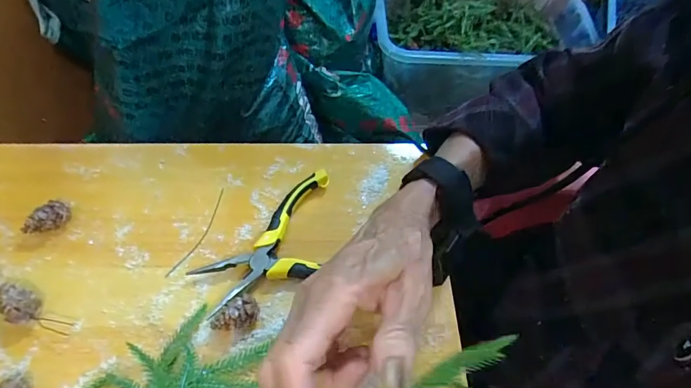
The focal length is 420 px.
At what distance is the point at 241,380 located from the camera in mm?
290

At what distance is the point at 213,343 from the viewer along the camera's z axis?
316 mm

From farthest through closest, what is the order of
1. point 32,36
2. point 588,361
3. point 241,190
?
point 32,36 > point 241,190 > point 588,361

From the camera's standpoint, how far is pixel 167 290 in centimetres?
33.5

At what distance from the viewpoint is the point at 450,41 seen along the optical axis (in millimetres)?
872

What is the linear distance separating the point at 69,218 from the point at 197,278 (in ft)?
0.42

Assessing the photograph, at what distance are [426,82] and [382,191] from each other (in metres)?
0.62

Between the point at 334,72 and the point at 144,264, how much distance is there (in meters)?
0.54

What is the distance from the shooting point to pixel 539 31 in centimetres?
96.5

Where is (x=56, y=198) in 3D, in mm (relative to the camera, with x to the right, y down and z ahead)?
(-256, 4, 372)

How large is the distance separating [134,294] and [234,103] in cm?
32.2

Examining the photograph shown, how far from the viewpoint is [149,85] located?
0.52 meters

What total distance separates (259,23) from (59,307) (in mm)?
377

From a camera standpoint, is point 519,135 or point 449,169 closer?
point 449,169

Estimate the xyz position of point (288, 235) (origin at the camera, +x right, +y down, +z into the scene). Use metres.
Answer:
(-0.050, 0.036, 0.368)

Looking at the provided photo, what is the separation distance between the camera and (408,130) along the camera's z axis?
0.78 m

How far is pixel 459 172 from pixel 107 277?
11.28 inches

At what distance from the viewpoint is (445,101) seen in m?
0.99

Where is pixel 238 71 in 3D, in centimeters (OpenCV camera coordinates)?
(-14.0, -16.1, 55.4)

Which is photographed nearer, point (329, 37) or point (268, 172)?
point (268, 172)

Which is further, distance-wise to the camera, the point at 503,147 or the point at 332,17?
the point at 332,17

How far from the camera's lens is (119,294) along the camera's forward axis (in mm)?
331

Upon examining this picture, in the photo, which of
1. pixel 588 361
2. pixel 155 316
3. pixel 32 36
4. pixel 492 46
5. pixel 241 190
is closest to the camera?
pixel 588 361
